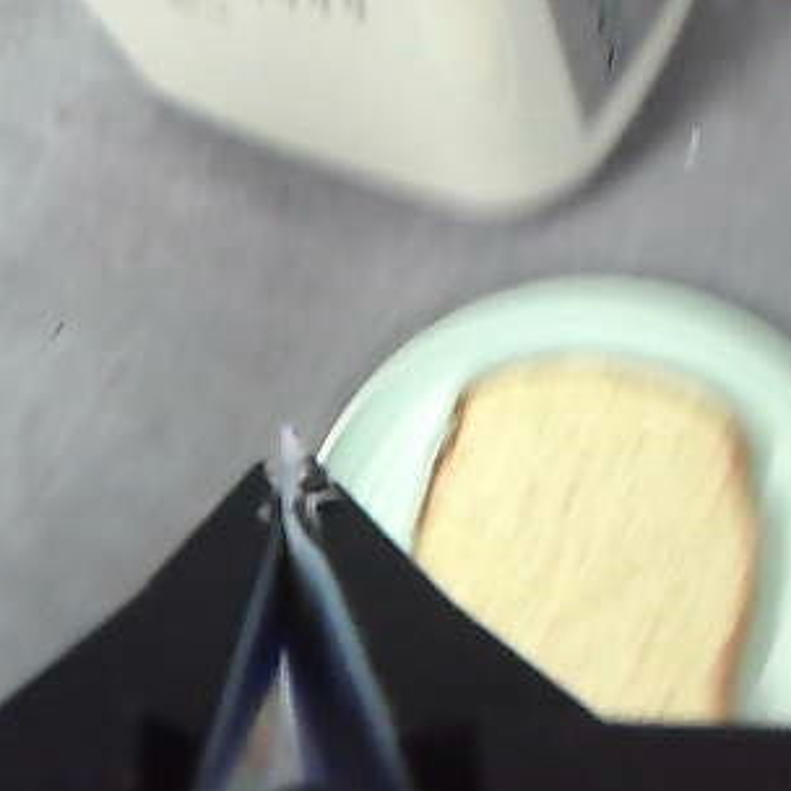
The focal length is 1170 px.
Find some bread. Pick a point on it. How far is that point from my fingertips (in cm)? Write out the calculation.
Where the fingertips would meet: pixel (287, 490), depth ≈ 13.4 cm
Bread: pixel (589, 521), depth ≈ 39.6 cm
Forward = object depth - fingertip depth = 39.6 - 13.4 = 26.2 cm
Right of the fingertips ≈ 10.1 cm
Down from the fingertips ≈ 6.1 cm
Distance = √(forward² + right² + down²) = √(26.2² + 10.1² + 6.1²) = 28.7 cm
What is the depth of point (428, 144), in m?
0.44
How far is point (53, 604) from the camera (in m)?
0.48
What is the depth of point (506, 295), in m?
0.47
